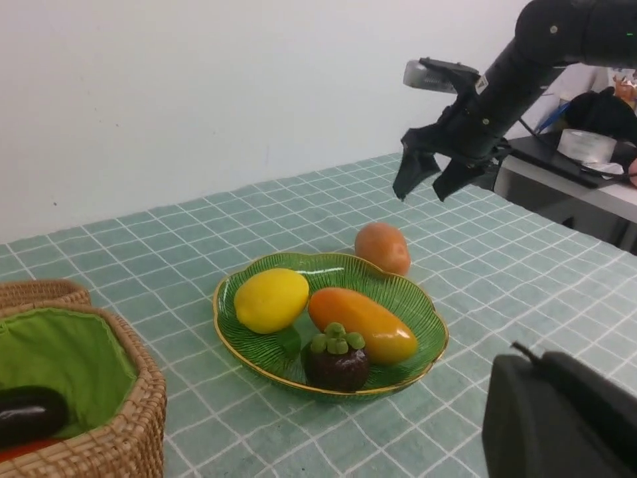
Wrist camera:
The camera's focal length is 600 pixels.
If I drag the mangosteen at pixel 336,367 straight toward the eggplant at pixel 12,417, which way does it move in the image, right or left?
left
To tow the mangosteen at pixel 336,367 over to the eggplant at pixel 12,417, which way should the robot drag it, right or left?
left
